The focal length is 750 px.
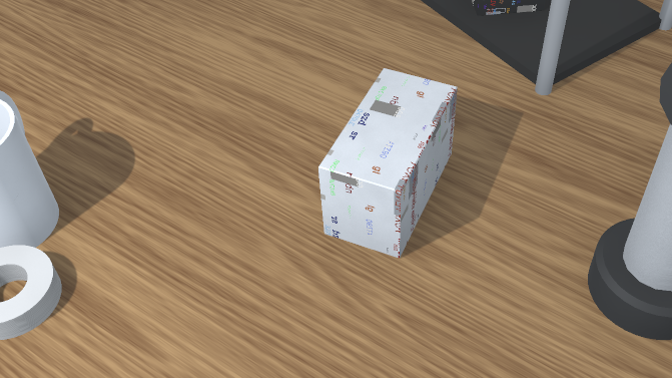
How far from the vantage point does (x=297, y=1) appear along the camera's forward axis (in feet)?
2.535

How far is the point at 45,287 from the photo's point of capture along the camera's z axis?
519mm

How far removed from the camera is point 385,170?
503mm

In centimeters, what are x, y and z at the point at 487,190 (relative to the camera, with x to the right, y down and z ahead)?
(11.9, 0.1, 58.4)

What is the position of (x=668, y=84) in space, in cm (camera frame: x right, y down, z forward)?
(16.5, -5.2, 36.3)

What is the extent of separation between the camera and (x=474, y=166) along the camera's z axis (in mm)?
601

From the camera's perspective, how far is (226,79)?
27.20 inches

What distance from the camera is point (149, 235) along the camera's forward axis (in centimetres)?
57.0

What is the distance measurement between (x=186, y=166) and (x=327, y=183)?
0.504 ft

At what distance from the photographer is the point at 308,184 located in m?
0.597

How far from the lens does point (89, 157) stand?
62.9 cm

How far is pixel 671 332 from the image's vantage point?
1.558 ft

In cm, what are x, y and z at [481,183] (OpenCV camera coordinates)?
(11.5, -0.4, 58.8)
